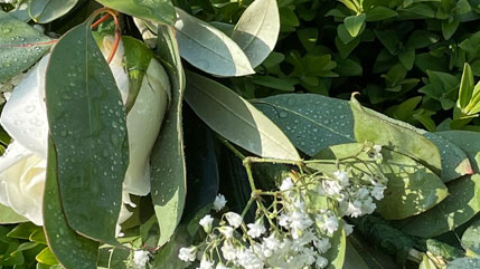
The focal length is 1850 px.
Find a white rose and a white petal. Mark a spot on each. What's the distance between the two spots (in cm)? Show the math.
White rose: at (35, 136), depth: about 61.9 cm
White petal: at (19, 181), depth: about 63.9 cm
Gap across the image: about 2.0 cm
Depth gap = 63.9 - 61.9 = 2.0 cm
Straight-line distance = sqrt(gap across the image^2 + depth gap^2) = sqrt(2.0^2 + 2.0^2) = 2.8 cm
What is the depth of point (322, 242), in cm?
62.2
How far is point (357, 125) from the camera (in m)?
0.648
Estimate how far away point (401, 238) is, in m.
0.652
